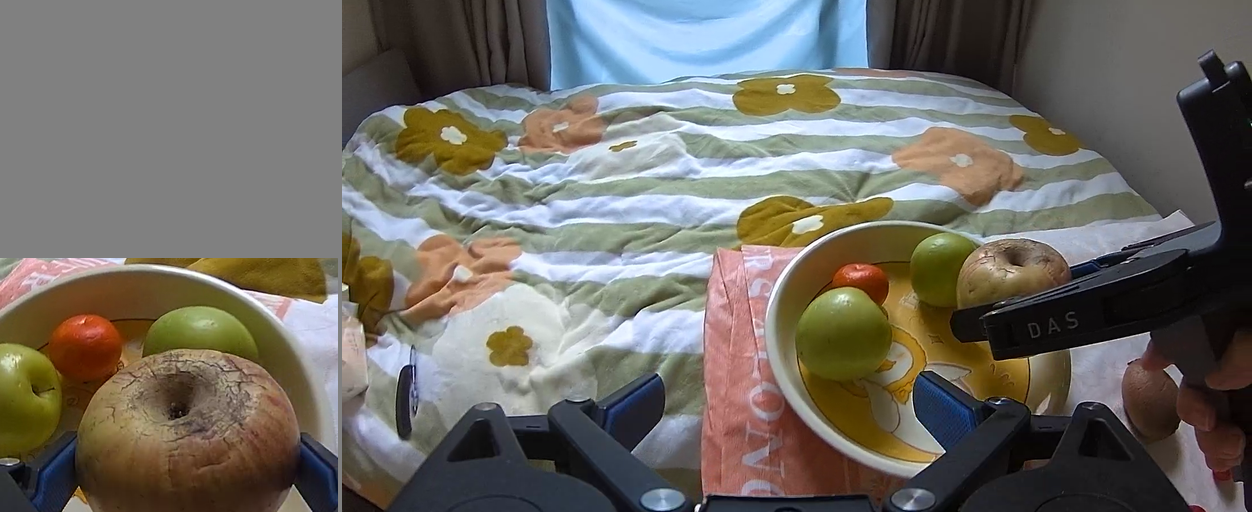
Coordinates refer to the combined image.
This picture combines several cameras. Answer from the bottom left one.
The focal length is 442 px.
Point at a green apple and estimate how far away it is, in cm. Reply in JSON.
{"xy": [7, 398], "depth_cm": 18.7}
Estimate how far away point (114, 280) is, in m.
0.252
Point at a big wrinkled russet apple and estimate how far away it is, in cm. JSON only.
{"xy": [187, 445], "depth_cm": 10.6}
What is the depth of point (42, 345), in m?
0.251
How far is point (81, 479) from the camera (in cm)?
11.6
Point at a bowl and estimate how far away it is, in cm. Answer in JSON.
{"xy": [308, 374], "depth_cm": 20.0}
